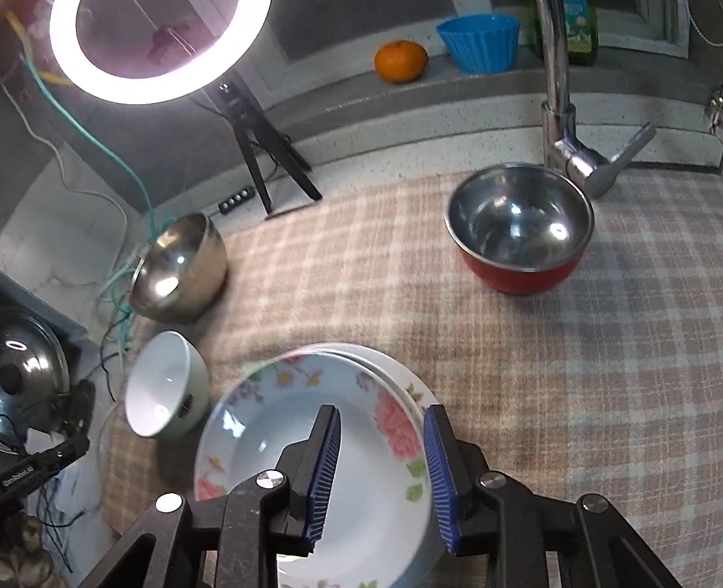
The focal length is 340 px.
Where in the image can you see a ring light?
(158, 14)

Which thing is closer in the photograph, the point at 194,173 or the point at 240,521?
the point at 240,521

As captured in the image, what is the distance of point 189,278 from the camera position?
326mm

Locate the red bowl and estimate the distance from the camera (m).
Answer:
(517, 230), 0.262 m

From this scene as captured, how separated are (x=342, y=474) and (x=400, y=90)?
455mm

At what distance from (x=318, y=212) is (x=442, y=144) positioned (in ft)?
0.66

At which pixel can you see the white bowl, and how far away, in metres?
(163, 385), 0.321 metres

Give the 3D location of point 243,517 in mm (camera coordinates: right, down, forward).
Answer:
(-27, 48, 60)

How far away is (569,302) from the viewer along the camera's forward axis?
230 mm

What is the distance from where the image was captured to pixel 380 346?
269 mm

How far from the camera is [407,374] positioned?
0.23 metres

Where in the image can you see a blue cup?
(479, 41)

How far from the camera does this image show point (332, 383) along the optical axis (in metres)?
0.22

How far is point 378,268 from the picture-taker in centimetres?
31.8

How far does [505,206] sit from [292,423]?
0.24 meters

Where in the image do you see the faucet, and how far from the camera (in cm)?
(556, 80), 22.5 cm

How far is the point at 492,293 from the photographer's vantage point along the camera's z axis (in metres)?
0.26

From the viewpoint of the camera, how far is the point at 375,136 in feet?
1.53

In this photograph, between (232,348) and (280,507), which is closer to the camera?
(280,507)

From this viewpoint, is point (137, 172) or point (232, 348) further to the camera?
point (137, 172)

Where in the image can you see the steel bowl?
(180, 269)

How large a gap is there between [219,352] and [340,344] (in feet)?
0.51

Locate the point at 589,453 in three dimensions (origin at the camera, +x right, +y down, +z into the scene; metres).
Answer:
(0.151, 0.102, 0.171)
